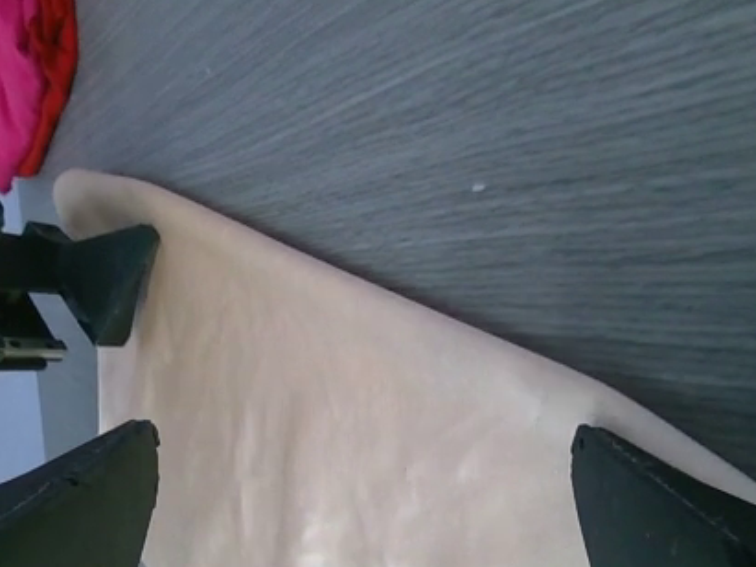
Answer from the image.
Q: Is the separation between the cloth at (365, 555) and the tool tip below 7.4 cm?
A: nope
